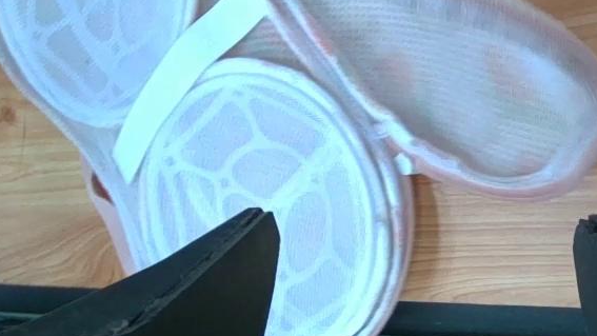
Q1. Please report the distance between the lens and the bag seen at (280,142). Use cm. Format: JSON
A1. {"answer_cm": 32.7}

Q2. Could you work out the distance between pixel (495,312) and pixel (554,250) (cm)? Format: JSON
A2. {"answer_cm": 4.3}

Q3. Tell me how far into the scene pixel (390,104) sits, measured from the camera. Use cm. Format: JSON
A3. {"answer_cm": 28.7}

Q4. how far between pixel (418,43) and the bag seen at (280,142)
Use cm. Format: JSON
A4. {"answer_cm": 9.0}

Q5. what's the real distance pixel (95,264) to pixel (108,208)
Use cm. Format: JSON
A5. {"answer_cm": 5.7}

